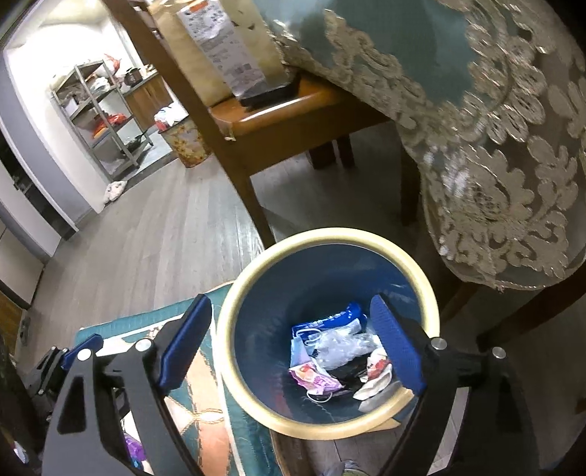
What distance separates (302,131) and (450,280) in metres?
0.283

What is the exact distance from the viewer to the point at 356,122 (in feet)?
1.022

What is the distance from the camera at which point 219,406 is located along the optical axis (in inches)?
8.89

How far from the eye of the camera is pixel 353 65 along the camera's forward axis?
6.99 inches

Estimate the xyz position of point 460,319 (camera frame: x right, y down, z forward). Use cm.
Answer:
(37.1, 18.1, 39.2)

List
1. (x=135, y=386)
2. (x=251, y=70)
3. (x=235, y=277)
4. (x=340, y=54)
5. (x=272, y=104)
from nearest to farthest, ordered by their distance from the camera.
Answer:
(x=135, y=386) → (x=340, y=54) → (x=272, y=104) → (x=251, y=70) → (x=235, y=277)

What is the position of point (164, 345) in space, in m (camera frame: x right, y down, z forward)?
(-0.047, 0.040, 0.069)

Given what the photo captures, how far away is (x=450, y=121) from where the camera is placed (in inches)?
4.67

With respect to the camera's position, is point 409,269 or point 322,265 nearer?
point 409,269

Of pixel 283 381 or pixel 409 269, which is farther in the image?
pixel 283 381

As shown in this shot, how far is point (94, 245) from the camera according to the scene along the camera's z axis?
1.141 m

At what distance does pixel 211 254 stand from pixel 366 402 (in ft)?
2.069

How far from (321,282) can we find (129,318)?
38.0 centimetres

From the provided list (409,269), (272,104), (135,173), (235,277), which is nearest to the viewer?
(409,269)

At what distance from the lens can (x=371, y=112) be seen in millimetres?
300

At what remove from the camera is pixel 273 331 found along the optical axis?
36.7cm

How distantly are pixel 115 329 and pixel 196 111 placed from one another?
17.24 inches

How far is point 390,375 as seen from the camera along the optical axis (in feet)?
0.836

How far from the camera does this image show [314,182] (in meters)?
0.808

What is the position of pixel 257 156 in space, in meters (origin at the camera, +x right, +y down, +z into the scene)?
(-0.051, -0.119, 0.319)

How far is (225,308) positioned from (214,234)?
0.553 metres

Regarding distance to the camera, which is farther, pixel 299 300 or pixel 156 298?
pixel 156 298

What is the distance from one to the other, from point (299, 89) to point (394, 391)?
39.4 cm
